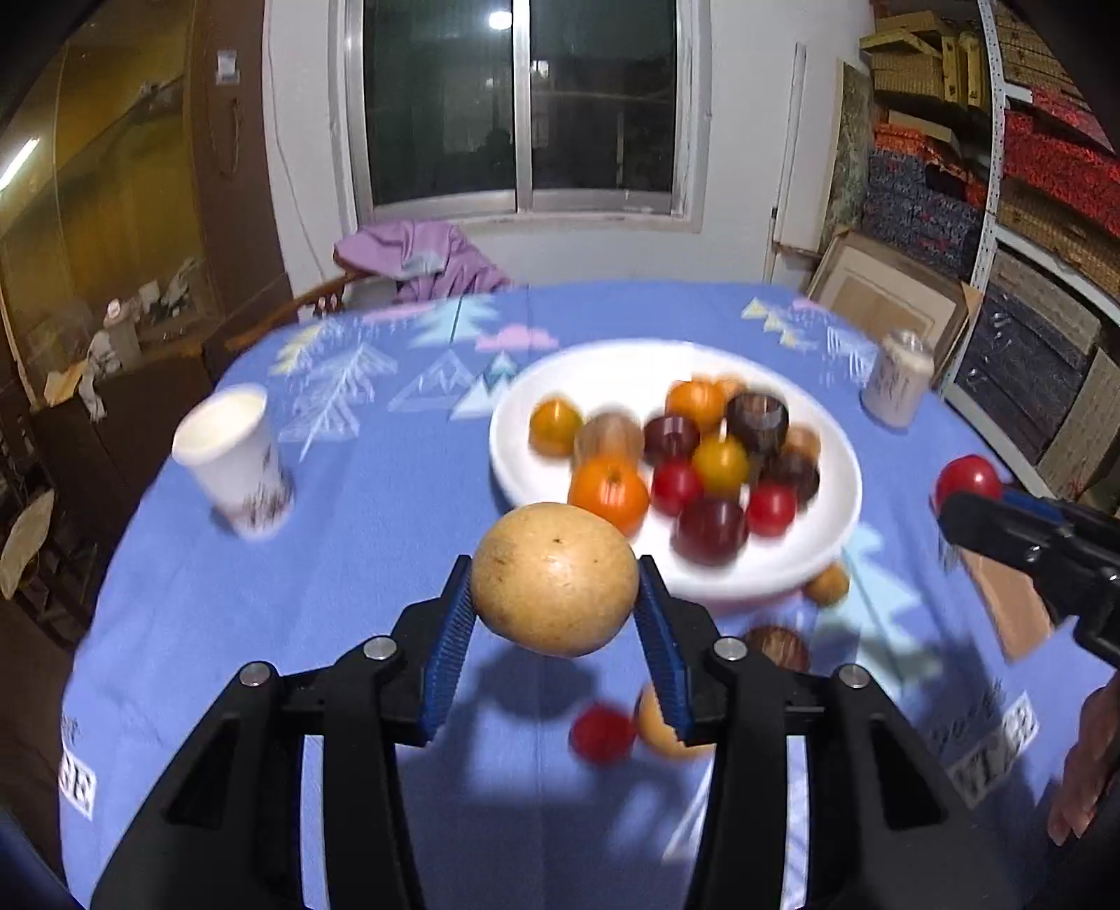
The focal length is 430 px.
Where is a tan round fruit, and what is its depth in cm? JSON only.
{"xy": [553, 577], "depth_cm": 9.7}
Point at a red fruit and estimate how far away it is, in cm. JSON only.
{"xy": [600, 731], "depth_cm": 15.7}
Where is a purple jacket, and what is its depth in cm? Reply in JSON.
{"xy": [420, 259], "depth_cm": 94.2}
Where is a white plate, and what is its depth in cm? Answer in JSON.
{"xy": [840, 491], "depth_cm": 24.3}
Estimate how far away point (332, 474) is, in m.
0.296
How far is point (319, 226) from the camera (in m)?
1.065
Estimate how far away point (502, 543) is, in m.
0.105
